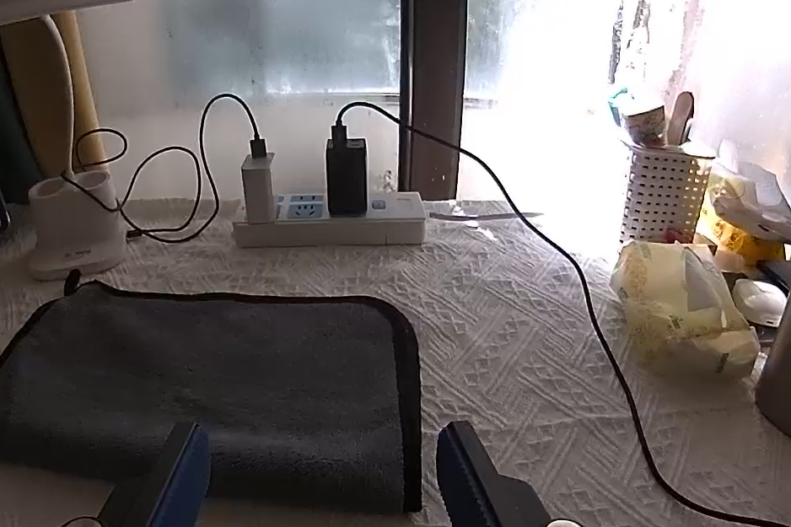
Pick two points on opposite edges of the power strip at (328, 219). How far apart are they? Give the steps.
Actual size ≈ 18.8 cm
Endpoints: (233, 221), (426, 217)
Size in the image = √((426 - 233)² + (221 - 217)²) = 193 px
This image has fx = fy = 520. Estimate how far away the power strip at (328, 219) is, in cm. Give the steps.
Distance = focal length × actual size / size in the image = 520 × 18.8 / 193 = 50.7 cm
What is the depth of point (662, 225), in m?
0.44
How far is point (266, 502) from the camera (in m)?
0.26
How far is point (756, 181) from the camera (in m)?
0.39
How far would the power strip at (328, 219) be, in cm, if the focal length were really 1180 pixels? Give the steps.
Distance = focal length × actual size / size in the image = 1180 × 18.8 / 193 = 114.9 cm
